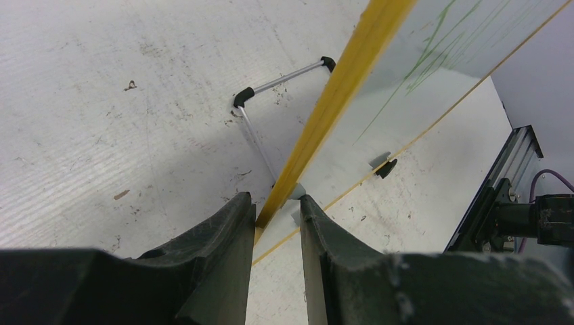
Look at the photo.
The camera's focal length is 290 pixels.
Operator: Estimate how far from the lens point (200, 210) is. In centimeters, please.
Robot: 26.7 centimeters
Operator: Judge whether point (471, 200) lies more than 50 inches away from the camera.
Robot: nope
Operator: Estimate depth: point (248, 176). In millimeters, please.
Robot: 297 millimeters
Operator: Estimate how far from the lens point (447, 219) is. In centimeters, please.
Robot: 49.1 centimeters
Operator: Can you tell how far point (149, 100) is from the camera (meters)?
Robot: 0.253 meters
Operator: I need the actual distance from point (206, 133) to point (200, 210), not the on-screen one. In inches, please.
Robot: 2.8 inches
